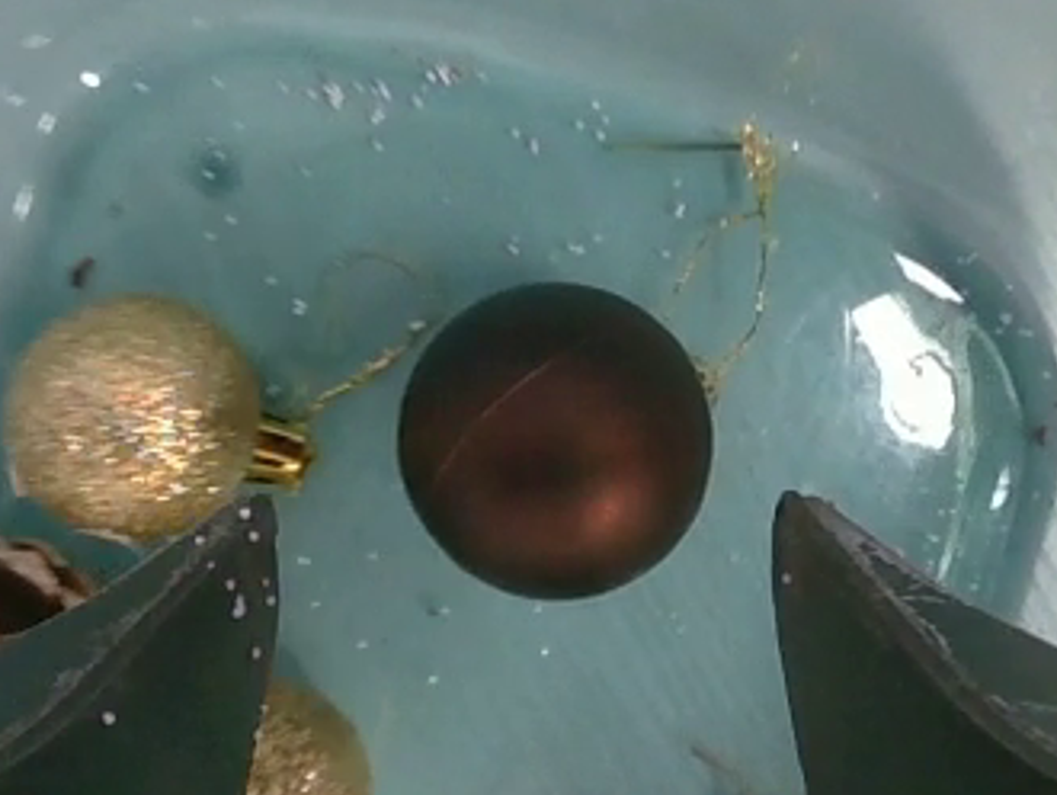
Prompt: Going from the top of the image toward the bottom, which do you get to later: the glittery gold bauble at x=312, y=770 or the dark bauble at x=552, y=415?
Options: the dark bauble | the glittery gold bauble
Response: the glittery gold bauble

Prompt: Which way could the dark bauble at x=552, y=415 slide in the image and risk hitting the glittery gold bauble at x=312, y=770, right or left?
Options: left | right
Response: left

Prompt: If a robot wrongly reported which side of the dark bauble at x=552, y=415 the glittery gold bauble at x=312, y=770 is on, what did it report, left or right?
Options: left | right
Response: right

